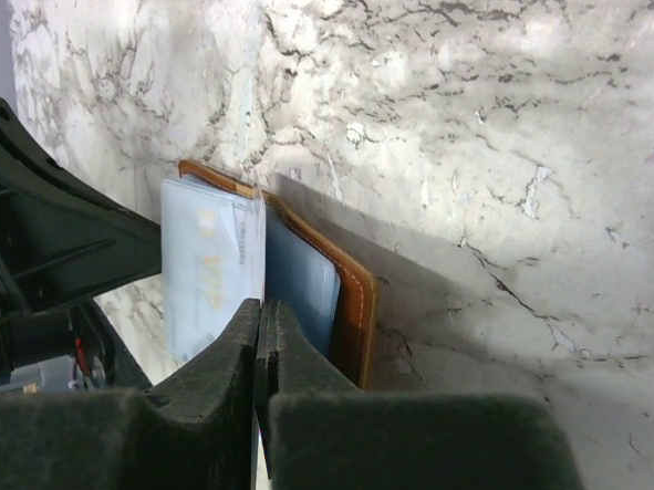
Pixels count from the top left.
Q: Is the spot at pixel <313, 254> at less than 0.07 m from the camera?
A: No
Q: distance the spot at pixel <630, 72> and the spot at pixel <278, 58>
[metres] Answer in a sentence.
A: I'd say 0.114 m.
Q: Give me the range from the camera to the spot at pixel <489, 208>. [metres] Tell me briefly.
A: Approximately 0.122 m.
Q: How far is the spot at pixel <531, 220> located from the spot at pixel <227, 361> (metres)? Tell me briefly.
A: Somewhere around 0.076 m.
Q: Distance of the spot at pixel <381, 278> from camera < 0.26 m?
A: Yes
